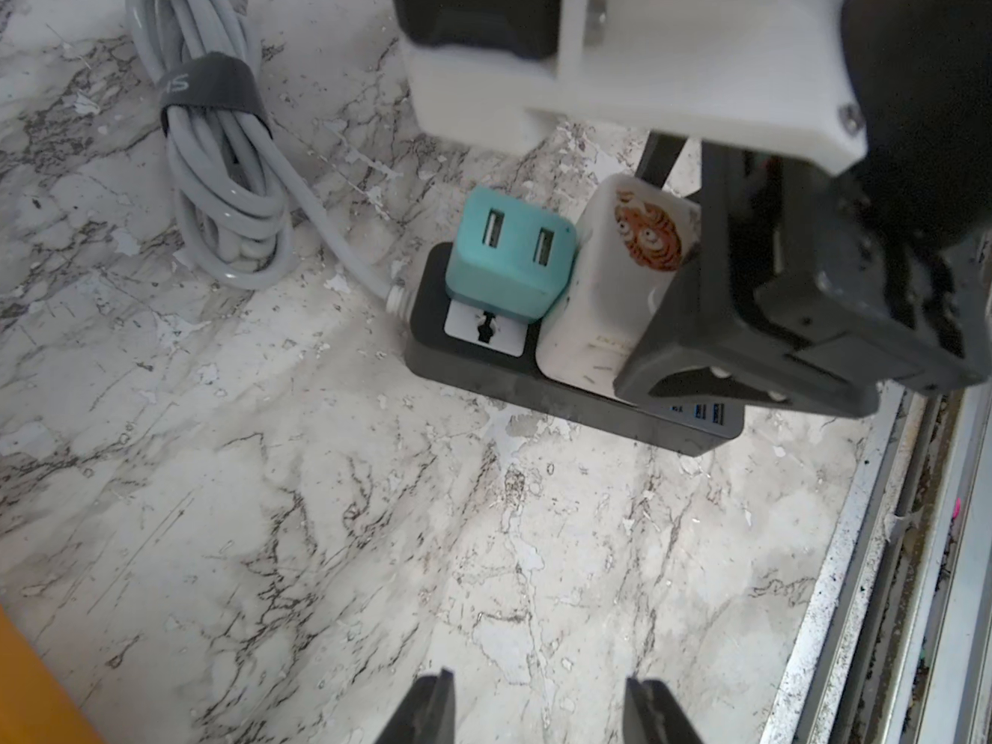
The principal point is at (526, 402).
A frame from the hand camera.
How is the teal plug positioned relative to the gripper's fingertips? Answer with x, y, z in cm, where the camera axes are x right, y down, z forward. (-0.8, -9.8, 7.1)
